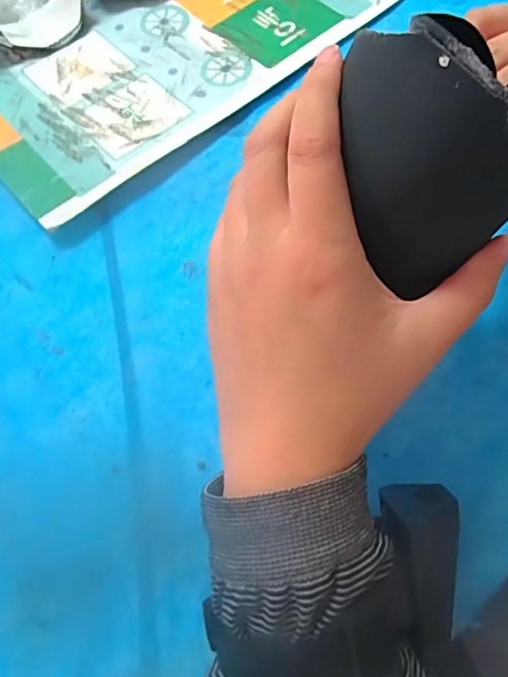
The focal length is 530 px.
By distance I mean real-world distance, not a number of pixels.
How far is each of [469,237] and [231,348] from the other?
10.2 cm

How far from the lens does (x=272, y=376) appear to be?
0.199m

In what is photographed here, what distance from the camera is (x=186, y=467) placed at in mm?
311

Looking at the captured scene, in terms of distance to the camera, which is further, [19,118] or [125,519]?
[19,118]

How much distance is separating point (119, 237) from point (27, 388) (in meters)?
0.110

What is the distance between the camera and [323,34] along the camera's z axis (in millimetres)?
404

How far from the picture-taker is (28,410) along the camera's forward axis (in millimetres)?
331

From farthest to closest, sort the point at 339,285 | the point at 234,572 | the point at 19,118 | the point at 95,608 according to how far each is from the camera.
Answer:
the point at 19,118 > the point at 95,608 > the point at 234,572 > the point at 339,285

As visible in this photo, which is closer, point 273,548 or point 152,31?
point 273,548

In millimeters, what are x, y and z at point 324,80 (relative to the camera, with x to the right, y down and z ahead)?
(26, -93, 181)

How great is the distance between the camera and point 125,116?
0.397 metres

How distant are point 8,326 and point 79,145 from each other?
137 mm

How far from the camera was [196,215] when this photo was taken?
1.202ft

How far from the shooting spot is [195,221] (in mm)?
365

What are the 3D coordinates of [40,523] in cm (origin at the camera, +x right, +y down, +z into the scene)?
(-11.2, 9.7, 31.4)

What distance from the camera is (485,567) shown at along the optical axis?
0.893 feet

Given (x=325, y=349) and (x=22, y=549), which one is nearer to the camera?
(x=325, y=349)

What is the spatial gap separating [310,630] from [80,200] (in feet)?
0.952

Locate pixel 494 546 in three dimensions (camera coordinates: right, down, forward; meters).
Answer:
(0.127, 0.107, 0.276)

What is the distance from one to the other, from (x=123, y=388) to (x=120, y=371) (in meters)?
0.011

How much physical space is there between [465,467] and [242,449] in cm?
14.7

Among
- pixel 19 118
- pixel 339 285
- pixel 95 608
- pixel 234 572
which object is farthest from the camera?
pixel 19 118

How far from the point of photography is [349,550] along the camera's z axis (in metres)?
0.195
